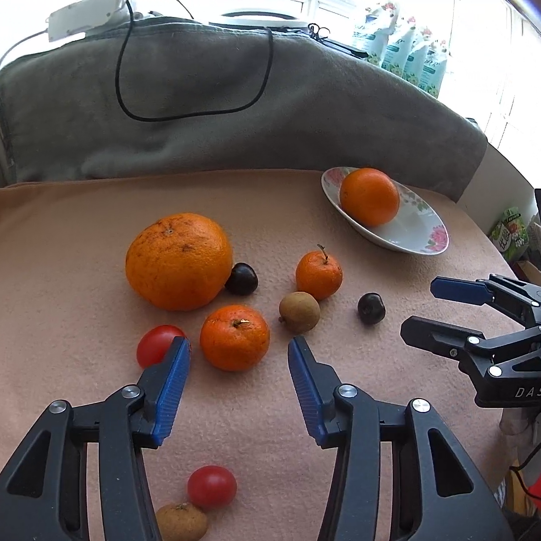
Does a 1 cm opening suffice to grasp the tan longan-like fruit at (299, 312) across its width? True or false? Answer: false
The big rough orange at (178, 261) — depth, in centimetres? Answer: 14.6 cm
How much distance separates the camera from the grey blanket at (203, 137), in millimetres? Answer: 249 mm
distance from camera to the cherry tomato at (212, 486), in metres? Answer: 0.088 m
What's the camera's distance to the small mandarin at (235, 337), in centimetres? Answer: 13.5 cm
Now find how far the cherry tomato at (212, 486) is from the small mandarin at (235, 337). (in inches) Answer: 3.1 in
